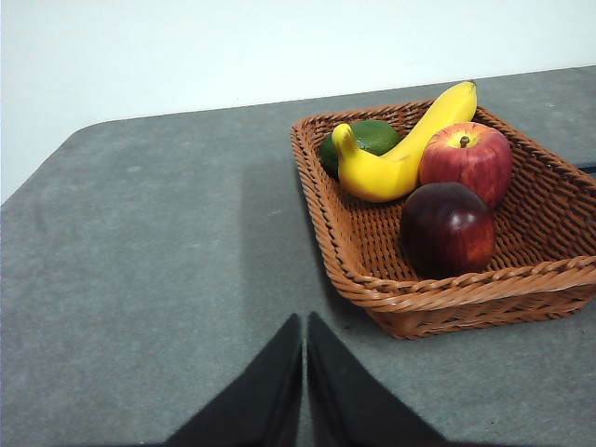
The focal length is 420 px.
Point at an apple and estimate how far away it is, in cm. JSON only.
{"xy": [466, 161], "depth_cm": 31.4}
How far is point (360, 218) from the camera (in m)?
0.368
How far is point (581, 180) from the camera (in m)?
0.291
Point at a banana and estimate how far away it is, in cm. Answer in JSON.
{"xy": [405, 150], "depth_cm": 37.6}
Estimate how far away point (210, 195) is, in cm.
44.4
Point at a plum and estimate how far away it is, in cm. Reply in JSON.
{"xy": [447, 230], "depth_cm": 26.2}
